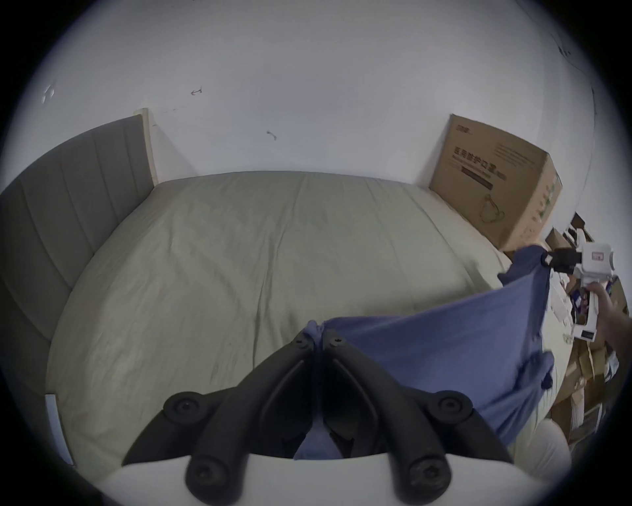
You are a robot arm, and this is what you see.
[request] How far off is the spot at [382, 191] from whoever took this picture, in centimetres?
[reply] 74.2
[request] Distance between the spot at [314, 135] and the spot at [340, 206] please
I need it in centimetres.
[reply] 40.4
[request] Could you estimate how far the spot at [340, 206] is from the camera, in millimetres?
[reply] 565
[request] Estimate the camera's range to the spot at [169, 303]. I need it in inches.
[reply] 9.9
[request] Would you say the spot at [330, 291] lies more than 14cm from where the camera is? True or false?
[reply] True.
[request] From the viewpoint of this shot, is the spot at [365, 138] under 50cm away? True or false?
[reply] False.
